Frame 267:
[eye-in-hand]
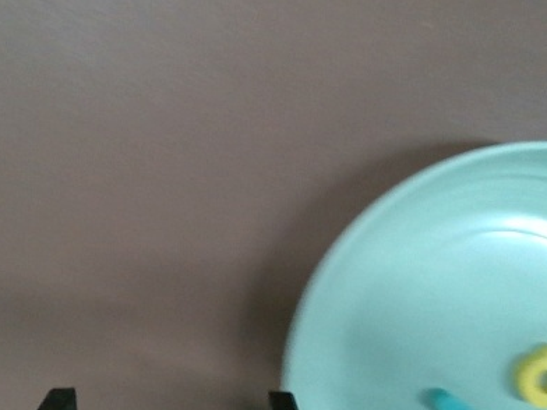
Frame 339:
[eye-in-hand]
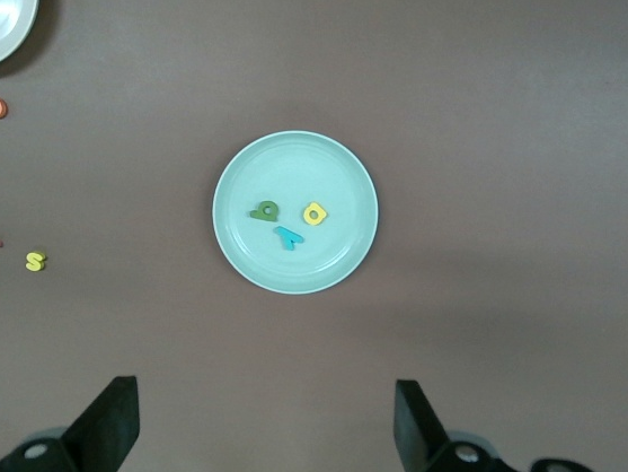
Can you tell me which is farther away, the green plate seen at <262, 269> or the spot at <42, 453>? The green plate seen at <262, 269>.
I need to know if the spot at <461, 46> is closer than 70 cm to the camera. Yes.
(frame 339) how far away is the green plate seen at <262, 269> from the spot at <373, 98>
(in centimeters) 25.0 cm.
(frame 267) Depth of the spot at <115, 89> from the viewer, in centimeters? 22.8 cm.
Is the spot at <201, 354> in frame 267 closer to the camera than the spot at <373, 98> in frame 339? Yes.
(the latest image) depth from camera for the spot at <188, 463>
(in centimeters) 62.4 cm.
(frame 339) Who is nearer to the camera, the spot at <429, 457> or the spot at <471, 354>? The spot at <429, 457>.
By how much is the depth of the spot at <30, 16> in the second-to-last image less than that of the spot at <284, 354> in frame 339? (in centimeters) 36.8 cm.
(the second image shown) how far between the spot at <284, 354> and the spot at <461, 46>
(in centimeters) 44.3 cm.
